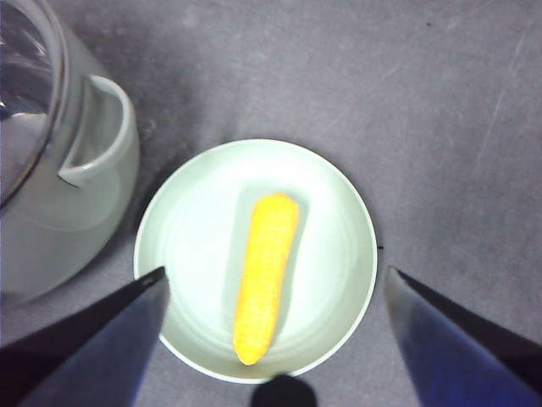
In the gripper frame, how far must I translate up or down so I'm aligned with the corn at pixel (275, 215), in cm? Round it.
5 centimetres down.
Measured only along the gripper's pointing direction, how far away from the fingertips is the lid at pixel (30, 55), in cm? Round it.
24 centimetres.
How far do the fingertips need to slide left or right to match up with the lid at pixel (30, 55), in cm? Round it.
22 centimetres to the left.
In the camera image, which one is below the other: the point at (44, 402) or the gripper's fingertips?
The point at (44, 402).
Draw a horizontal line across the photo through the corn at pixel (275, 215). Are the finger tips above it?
No.
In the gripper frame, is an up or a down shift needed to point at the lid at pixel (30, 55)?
Up.
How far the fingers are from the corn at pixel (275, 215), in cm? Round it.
18 centimetres.
